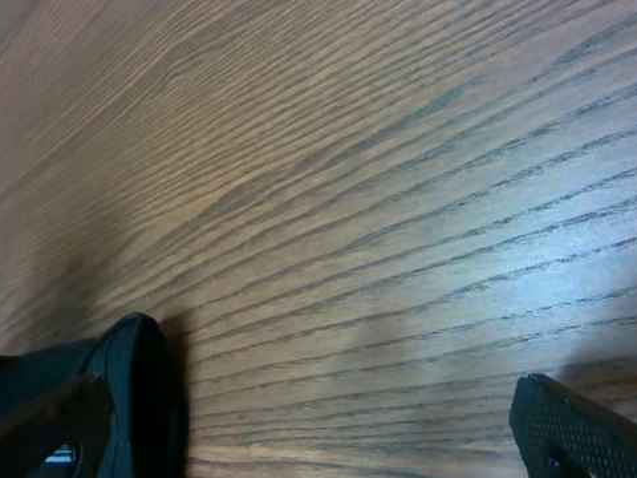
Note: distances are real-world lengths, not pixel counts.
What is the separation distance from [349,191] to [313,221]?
2.1cm

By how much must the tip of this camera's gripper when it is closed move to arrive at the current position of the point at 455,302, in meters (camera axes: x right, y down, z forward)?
(0.048, -0.013, 0.052)

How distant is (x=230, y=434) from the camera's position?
19.8cm

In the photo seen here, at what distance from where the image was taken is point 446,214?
0.499 ft

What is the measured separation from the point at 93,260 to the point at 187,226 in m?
0.095

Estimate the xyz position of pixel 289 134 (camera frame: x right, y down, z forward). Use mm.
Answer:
(-13, -48, 196)

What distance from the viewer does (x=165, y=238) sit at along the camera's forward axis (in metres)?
0.240

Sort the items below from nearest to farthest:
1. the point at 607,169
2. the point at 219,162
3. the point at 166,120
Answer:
the point at 607,169 < the point at 219,162 < the point at 166,120

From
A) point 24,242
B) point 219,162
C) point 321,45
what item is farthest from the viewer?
point 24,242

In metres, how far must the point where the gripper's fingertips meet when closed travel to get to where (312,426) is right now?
0.089

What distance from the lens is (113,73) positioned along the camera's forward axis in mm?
291

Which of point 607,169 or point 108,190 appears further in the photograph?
point 108,190

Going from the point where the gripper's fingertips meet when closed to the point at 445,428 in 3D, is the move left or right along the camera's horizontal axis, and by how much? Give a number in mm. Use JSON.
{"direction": "right", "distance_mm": 44}

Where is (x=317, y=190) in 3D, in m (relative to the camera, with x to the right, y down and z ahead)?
(0.000, -0.021, 0.184)

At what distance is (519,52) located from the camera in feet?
0.471

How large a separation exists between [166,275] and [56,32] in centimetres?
26.0

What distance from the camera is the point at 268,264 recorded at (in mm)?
195

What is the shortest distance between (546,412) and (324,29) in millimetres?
172

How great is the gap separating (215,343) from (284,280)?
0.052 meters

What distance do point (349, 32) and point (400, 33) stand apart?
0.025m

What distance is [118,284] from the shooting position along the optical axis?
261mm

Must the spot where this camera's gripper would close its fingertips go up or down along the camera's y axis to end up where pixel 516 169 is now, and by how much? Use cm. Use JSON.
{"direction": "up", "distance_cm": 5.7}

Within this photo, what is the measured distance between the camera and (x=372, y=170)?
17.1 cm

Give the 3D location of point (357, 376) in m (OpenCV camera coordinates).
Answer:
(0.015, 0.052, 0.165)

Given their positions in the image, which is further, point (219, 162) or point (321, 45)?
point (219, 162)

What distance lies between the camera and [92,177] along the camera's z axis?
0.959ft

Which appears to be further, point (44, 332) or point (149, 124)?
point (44, 332)
